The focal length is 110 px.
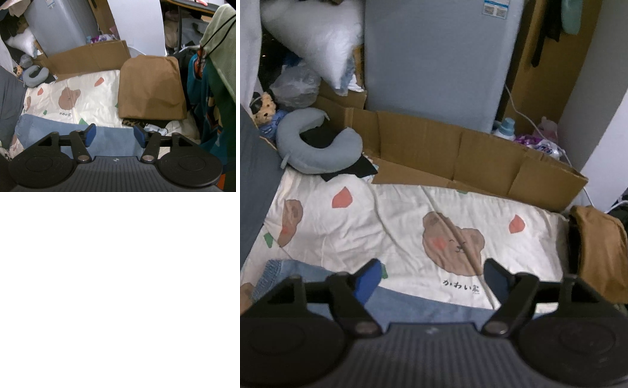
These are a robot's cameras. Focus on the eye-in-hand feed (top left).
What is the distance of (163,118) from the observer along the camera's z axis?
35.9cm

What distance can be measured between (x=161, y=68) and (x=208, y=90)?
0.844ft

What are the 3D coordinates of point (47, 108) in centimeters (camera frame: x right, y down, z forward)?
(-50.9, 6.2, 68.1)

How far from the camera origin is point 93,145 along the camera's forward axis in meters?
0.418

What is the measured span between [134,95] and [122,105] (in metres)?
0.062

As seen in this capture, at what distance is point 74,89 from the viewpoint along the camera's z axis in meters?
0.706

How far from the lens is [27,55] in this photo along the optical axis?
28.13 inches

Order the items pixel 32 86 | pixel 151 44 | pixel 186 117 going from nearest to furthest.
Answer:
pixel 186 117, pixel 151 44, pixel 32 86

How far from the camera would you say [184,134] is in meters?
0.331

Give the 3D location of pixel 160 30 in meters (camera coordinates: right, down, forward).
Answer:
(0.219, -0.341, 0.429)

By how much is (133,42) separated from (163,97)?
0.343m

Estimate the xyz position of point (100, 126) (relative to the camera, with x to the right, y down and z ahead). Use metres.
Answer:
(-0.070, 0.116, 0.475)

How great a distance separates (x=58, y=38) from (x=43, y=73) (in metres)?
0.370

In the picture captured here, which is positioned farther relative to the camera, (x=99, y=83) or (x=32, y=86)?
(x=32, y=86)

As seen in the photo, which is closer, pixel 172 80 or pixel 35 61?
pixel 172 80

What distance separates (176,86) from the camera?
388 mm

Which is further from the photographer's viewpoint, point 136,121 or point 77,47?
point 77,47

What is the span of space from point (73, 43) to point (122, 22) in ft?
1.414

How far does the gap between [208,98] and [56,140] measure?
0.350 m

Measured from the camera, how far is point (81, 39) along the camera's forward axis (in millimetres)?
687

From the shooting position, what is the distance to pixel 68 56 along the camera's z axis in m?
0.726

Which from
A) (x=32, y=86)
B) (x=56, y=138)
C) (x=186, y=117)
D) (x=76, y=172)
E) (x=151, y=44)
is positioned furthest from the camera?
(x=32, y=86)

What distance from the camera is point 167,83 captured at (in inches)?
15.89
